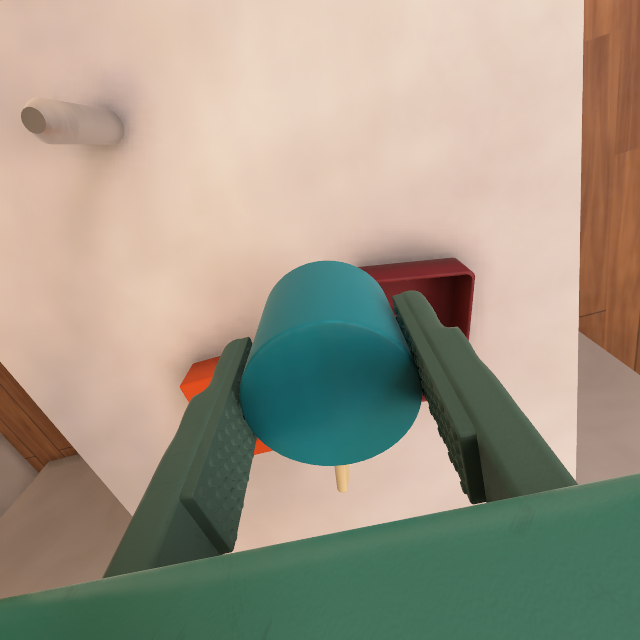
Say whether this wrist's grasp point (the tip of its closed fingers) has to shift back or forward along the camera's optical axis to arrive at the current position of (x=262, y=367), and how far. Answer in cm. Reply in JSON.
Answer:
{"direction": "back", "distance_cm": 4.5}

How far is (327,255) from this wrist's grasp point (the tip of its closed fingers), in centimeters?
25.5

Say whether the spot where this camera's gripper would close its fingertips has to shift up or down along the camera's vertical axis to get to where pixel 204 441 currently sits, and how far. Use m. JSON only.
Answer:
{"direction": "down", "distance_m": 0.027}

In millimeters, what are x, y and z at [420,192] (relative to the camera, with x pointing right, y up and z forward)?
(103, 131, 360)

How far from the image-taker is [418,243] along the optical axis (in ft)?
1.258

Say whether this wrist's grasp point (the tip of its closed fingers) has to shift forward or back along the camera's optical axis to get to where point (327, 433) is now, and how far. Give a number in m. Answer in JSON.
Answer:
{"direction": "back", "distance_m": 0.033}

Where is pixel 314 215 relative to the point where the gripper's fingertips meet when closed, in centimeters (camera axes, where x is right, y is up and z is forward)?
(-0.8, 11.4, 22.4)

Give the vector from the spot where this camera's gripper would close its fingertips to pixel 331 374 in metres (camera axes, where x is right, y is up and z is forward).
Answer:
(0.001, -0.012, -0.044)

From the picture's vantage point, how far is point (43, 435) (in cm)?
164.3

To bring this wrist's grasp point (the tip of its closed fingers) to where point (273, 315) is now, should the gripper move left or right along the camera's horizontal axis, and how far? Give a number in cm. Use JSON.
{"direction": "left", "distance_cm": 1.8}

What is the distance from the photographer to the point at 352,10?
0.295 metres

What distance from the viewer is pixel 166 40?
0.998ft

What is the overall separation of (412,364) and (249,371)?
47 millimetres

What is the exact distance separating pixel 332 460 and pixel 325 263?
73mm

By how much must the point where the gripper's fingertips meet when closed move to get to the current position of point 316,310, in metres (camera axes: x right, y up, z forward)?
(-0.004, 0.007, -0.044)

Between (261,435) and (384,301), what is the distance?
63 millimetres

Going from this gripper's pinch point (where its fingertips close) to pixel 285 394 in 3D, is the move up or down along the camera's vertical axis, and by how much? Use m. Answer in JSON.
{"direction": "down", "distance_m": 0.018}

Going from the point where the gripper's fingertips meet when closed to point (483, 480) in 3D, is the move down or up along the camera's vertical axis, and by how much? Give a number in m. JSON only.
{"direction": "down", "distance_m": 0.030}

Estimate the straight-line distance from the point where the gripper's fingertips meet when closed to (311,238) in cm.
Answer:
25.3

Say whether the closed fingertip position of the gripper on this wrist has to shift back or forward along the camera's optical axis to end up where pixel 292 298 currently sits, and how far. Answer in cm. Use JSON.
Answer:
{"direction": "back", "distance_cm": 3.0}
